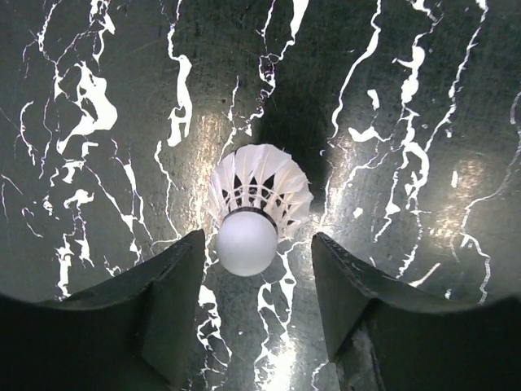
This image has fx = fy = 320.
tcp to the shuttlecock seen at (x=261, y=199) along the approach axis, how far
Roughly 17 millimeters.

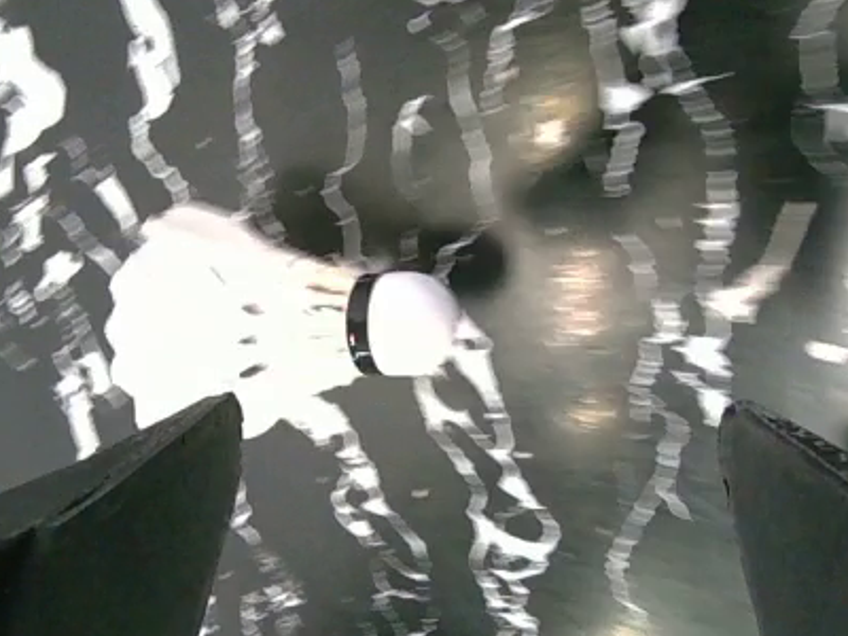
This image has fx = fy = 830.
tcp to the shuttlecock seen at (x=295, y=310) along the approach axis, how far
Roughly 54 millimeters.

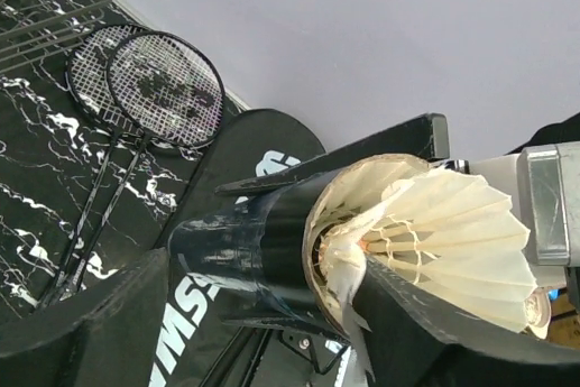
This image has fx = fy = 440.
tcp to the shuttlecock seen at (x=439, y=227) along the approach axis, how far
Roughly 9 millimeters.

